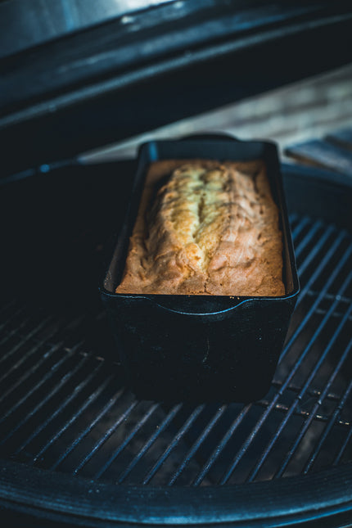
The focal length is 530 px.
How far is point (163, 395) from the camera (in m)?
0.44
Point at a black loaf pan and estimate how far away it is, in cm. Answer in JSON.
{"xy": [201, 322], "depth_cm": 37.5}
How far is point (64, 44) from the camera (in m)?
0.46
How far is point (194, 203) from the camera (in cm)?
50.8
